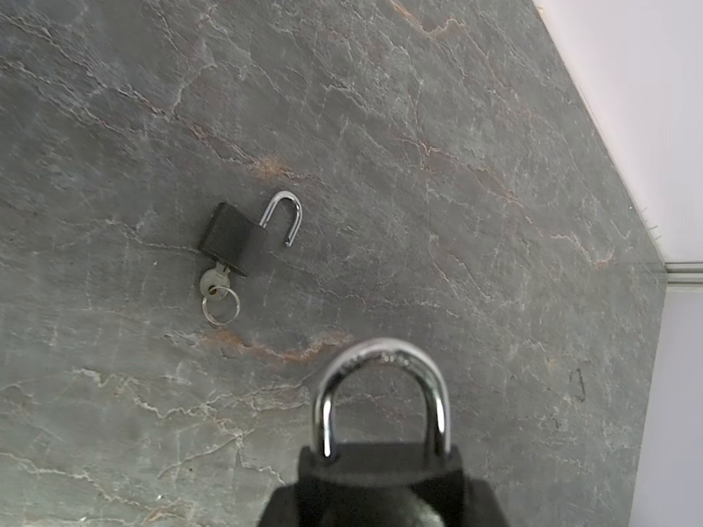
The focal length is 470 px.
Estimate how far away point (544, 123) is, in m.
0.53
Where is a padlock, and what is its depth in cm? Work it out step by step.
Pixel: (378, 492)
Endpoints: (298, 482), (462, 473)
Apparent size = sqrt((462 - 298)^2 + (482 - 473)^2) = 164 px
True size ≈ 3.1 cm
Distance from the camera = focal length * true size / apparent size = 470 * 3.1 / 164 = 8.9 cm
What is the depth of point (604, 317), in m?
0.62
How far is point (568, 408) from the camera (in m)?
0.54
